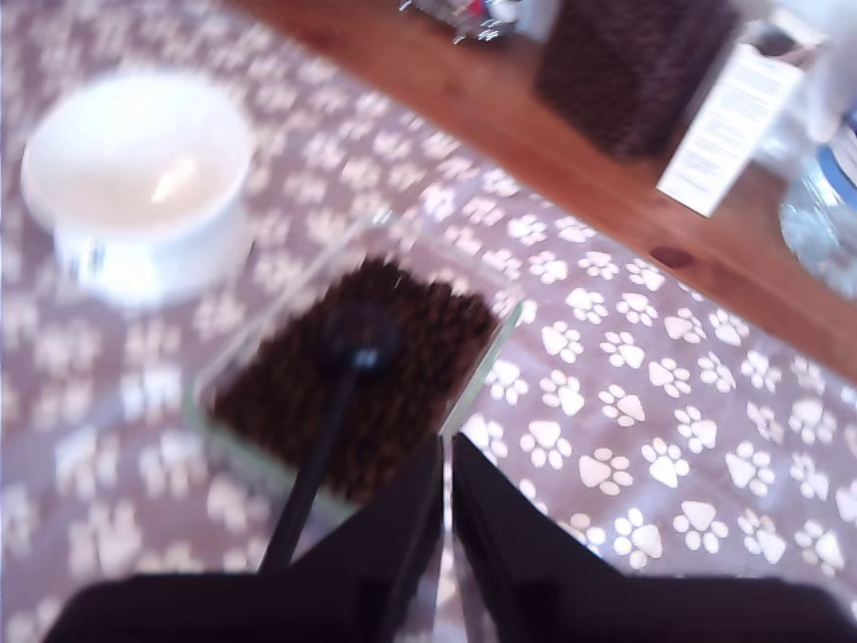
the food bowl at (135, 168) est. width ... 12 cm.
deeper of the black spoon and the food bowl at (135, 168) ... The food bowl.
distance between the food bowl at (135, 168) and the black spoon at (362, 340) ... 20 cm.
